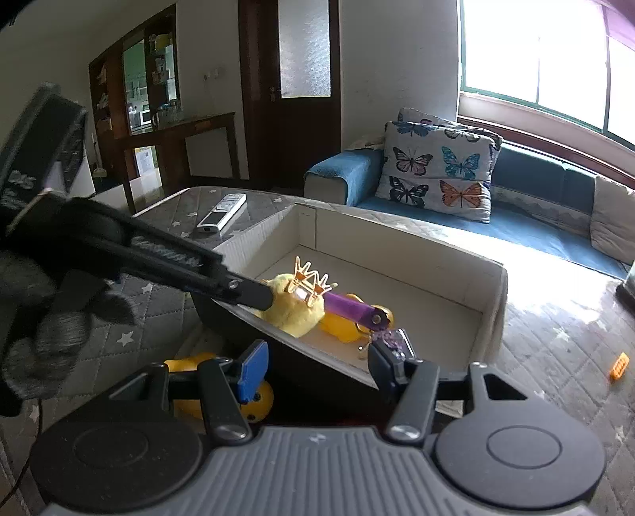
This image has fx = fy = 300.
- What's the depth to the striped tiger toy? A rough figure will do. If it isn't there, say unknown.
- unknown
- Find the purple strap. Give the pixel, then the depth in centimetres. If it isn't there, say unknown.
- (349, 308), 25 centimeters
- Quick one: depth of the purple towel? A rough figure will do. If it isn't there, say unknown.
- unknown
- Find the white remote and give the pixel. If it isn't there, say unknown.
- (222, 212)
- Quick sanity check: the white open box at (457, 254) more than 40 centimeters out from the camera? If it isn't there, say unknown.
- no
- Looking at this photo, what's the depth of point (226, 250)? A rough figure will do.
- 32 centimeters
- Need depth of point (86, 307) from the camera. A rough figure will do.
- 13 centimeters
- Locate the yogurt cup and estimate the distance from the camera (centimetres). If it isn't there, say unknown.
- unknown
